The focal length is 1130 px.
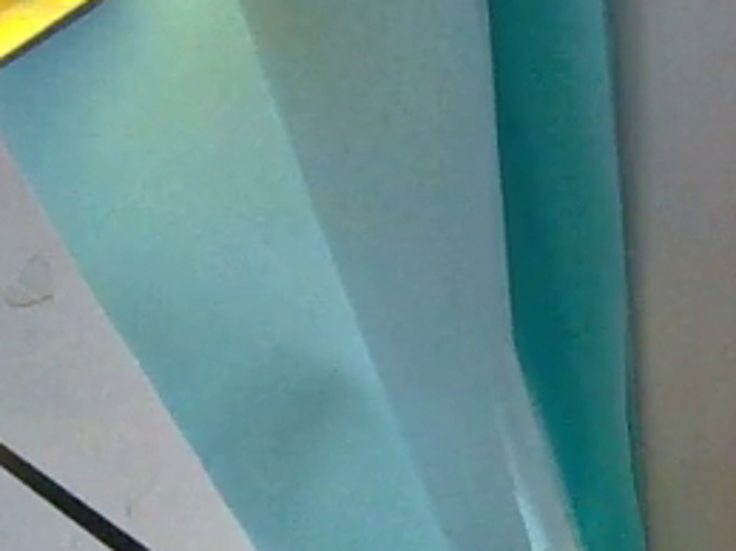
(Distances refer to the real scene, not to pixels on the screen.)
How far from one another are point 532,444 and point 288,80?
45mm

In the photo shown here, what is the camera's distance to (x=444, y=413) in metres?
0.107

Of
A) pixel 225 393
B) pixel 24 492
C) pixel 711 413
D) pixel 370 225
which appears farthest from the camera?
pixel 24 492

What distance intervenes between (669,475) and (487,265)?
0.025 m

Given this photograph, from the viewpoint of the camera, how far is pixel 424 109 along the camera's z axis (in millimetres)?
103

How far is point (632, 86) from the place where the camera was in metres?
0.087

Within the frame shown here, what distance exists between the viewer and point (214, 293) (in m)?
0.133

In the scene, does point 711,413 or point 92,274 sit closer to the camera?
point 711,413

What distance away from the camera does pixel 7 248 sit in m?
0.175

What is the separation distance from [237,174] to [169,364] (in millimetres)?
30

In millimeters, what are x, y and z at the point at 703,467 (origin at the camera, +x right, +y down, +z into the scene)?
(26, 15, 86)

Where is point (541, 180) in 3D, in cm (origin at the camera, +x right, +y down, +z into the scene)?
(1.5, -0.8, 9.4)

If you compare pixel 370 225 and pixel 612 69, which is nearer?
pixel 612 69

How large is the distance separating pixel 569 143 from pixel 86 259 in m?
0.083

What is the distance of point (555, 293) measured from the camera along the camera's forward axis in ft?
0.309

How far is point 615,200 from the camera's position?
0.088 meters

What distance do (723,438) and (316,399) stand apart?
50mm

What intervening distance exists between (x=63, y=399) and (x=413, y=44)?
0.088 meters

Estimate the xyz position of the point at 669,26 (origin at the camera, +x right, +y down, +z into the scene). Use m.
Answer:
(0.023, -0.019, 0.084)

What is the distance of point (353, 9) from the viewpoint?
10.7cm

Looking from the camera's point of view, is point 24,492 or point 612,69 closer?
point 612,69

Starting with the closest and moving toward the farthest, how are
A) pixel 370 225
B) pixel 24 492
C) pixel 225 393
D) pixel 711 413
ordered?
pixel 711 413 < pixel 370 225 < pixel 225 393 < pixel 24 492

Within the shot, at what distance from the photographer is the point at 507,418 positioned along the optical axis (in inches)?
3.96
